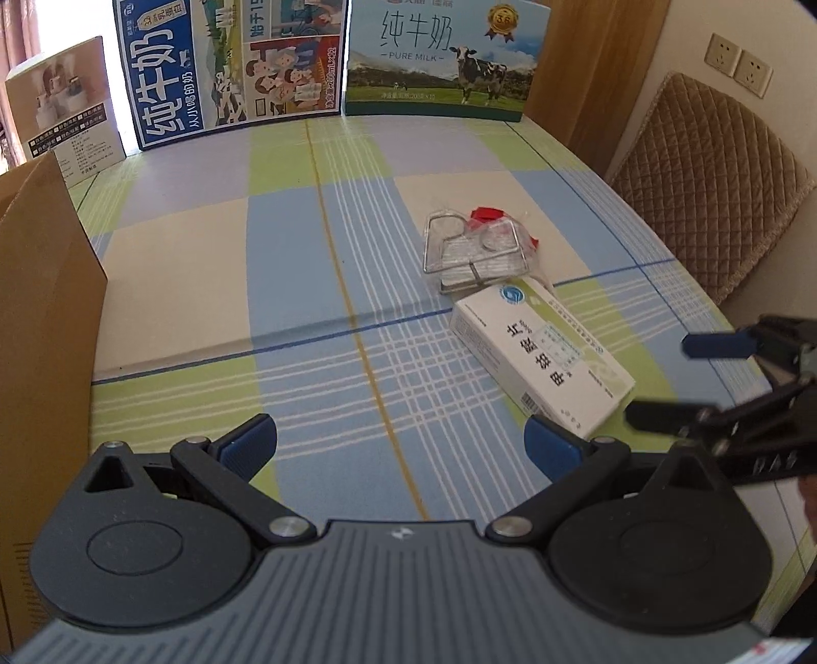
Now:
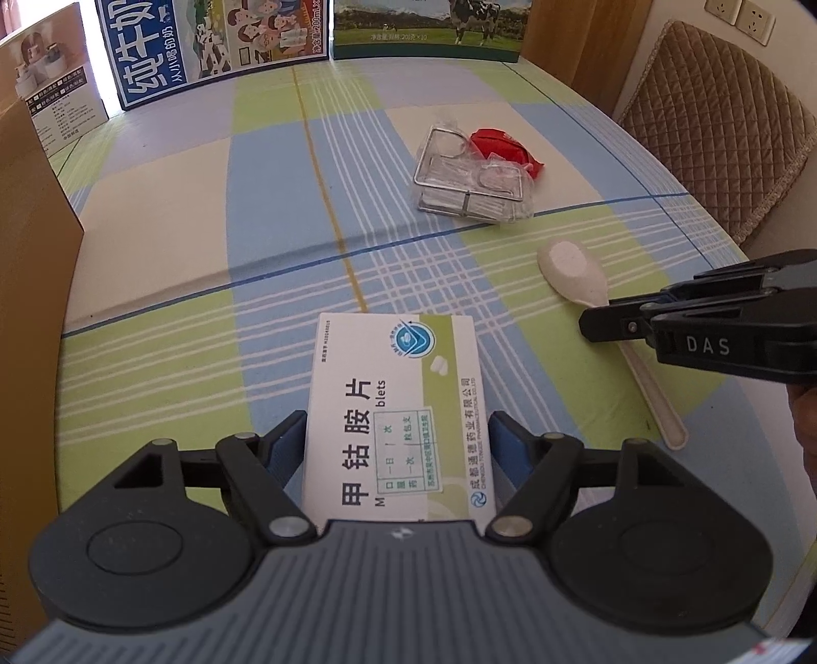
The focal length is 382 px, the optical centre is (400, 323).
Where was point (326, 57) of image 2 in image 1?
[337, 113]
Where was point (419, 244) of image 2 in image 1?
[422, 322]
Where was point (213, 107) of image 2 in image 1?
[230, 160]
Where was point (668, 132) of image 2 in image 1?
[662, 185]
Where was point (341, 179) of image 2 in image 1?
[353, 252]
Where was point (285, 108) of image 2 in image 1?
[299, 169]
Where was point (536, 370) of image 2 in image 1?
[518, 439]
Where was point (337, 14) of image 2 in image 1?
[351, 71]
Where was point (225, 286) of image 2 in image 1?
[249, 352]
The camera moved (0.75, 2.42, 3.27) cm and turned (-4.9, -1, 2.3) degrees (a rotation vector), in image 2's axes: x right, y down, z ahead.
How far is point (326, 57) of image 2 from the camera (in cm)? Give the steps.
Same point in image 1: (337, 113)
Lens distortion: too large to triangulate
Depth ~ 39.9 cm
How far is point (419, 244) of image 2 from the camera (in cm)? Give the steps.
Same point in image 1: (422, 322)
Lens distortion: small
Corrected for the turn = (422, 322) rotated by (4.9, 1, -2.3) degrees = (428, 288)
Shift in y = 288 - 244 = 44 px
Pixels from centre = 288 - 323 = -35 px
Depth = (focal length * move down - pixels from centre * move ahead) / shift = (382 * 2.42 - (-35) * 3.27) / 44 = (924.44 - (-114.45)) / 44 = 1038.89 / 44 = 23.6 cm
